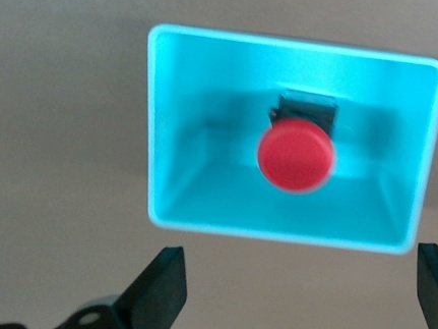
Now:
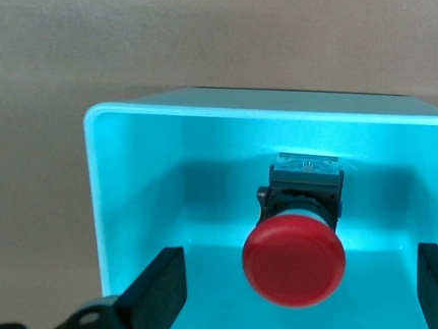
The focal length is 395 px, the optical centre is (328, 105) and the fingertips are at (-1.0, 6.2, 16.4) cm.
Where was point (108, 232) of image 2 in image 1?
[156, 125]
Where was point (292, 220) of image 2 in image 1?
[298, 123]
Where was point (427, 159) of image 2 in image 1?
[400, 94]
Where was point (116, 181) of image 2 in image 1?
[164, 89]
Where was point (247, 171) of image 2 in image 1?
[259, 102]
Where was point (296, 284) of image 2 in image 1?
[296, 173]
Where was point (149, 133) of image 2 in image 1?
[188, 57]
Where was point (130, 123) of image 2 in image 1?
[178, 45]
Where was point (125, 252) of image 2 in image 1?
[165, 144]
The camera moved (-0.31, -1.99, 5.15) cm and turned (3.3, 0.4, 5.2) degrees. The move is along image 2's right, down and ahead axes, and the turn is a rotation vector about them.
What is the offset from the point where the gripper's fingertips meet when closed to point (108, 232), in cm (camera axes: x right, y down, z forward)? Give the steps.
In image 1: (156, 125)
Lens distortion: small
With the camera's turn undone = (156, 125) rotated by (-3.3, -0.4, -5.2) degrees = (155, 164)
Disparity in y = 164 - 232 = -68 px
Pixels from centre = 164 - 105 = 59 px
Depth = (focal length × move down - pixels from centre × move ahead) / disparity = (395 × (-1.99) - 59 × 5.15) / (-68) = (-786.05 - 303.85) / (-68) = -1089.9 / (-68) = 16.0 cm
Right of the camera = (x - centre x) × depth / focal length = (108 - 328) × 16.0 / 395 = -8.9 cm
Down from the camera = (y - centre y) × depth / focal length = (232 - 105) × 16.0 / 395 = 5.1 cm
From the fingertips = (right, down, depth) - fingertips = (-8.9, 5.1, 16.0) - (-1.0, 6.2, 16.4) = (-7.9, -1.1, -0.4) cm
Between the fingers? no
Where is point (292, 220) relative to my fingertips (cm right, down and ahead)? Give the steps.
In image 1: (298, 123)
Lens distortion: small
With the camera's turn undone = (298, 123) rotated by (-3.3, -0.4, -5.2) degrees = (298, 149)
Disparity in y = 149 - 220 = -71 px
Pixels from centre = 149 - 105 = 44 px
Depth = (focal length × move down - pixels from centre × move ahead) / disparity = (395 × (-1.99) - 44 × 5.15) / (-71) = (-786.05 - 226.6) / (-71) = -1012.65 / (-71) = 14.3 cm
Right of the camera = (x - centre x) × depth / focal length = (292 - 328) × 14.3 / 395 = -1.3 cm
Down from the camera = (y - centre y) × depth / focal length = (220 - 105) × 14.3 / 395 = 4.2 cm
From the fingertips = (right, down, depth) - fingertips = (-1.3, 4.2, 14.3) - (-1.0, 6.2, 16.4) = (-0.3, -2.0, -2.1) cm
Between the fingers? no
